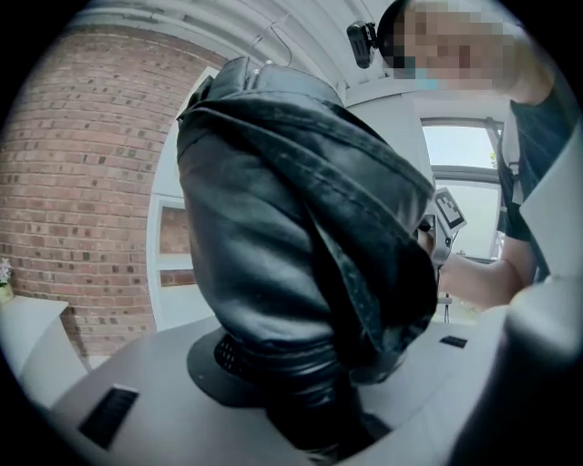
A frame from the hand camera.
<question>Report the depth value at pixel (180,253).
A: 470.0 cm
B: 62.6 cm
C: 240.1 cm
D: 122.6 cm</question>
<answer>B: 62.6 cm</answer>
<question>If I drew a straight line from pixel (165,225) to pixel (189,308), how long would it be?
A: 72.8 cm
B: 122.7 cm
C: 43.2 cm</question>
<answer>C: 43.2 cm</answer>
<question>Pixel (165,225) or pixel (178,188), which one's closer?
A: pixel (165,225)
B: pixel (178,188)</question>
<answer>B: pixel (178,188)</answer>
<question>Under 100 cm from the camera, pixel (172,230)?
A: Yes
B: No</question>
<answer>A: Yes</answer>
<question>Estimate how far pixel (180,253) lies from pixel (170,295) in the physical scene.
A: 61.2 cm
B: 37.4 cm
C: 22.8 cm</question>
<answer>C: 22.8 cm</answer>
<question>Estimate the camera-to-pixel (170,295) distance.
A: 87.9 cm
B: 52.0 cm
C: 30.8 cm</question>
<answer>B: 52.0 cm</answer>
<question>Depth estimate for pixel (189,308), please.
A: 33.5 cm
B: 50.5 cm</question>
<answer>B: 50.5 cm</answer>
